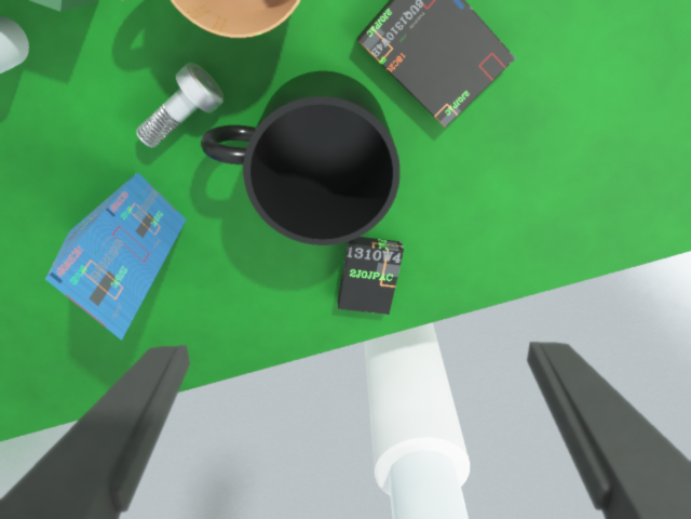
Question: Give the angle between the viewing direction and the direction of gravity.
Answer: roughly 30°

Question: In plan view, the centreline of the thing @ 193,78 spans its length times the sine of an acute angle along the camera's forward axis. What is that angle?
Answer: roughly 39°

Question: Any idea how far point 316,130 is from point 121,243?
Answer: roughly 14cm

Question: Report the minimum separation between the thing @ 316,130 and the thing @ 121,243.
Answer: roughly 7cm

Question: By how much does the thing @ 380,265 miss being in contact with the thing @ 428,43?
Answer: roughly 9cm

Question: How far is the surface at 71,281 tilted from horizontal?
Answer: roughly 90°

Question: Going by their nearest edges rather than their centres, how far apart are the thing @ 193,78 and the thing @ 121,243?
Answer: roughly 3cm

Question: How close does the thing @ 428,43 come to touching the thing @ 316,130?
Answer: roughly 2cm

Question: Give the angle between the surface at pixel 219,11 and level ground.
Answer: roughly 83°

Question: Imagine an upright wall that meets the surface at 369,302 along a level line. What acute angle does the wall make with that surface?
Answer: roughly 90°

